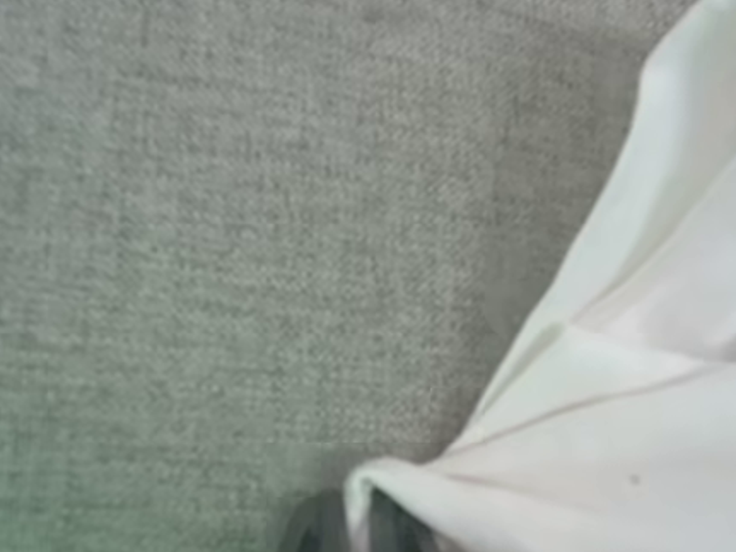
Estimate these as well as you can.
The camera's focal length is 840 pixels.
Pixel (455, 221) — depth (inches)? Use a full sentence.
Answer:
The camera sees pixel (455, 221) at a depth of 5 in.
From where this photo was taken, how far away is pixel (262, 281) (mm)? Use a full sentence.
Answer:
Measured from the camera, pixel (262, 281) is 114 mm away.
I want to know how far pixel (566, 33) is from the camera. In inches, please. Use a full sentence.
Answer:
Seen from the camera, pixel (566, 33) lies at a depth of 6 in.
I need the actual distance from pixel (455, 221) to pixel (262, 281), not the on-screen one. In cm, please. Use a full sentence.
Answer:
A straight line from pixel (455, 221) to pixel (262, 281) would be 3 cm long.
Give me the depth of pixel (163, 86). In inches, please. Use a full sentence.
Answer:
In this image, the depth of pixel (163, 86) is roughly 5 in.
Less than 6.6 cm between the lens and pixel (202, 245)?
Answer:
no
